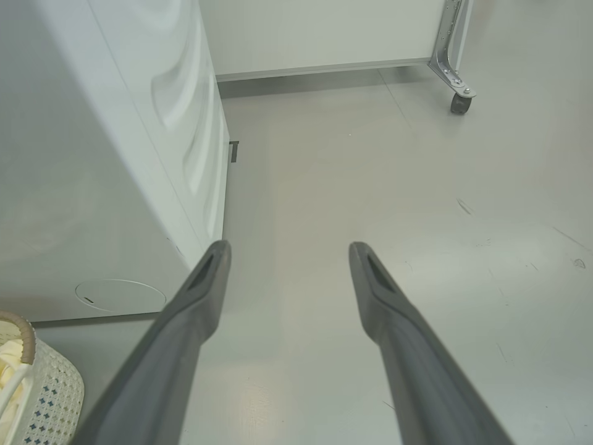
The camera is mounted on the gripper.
Question: Give me the range from the camera to pixel (110, 66).
Answer: 21 cm, roughly.

Question: Give me the range from the camera to the washing machine at pixel (68, 185).
Answer: 23 cm, roughly.

Question: Give me the range from the camera to pixel (165, 324).
Answer: 7 cm, roughly.

Question: Give me the range from the camera to pixel (56, 322).
Answer: 45 cm, roughly.

Question: Give me the range from the camera to pixel (291, 347).
Answer: 44 cm, roughly.

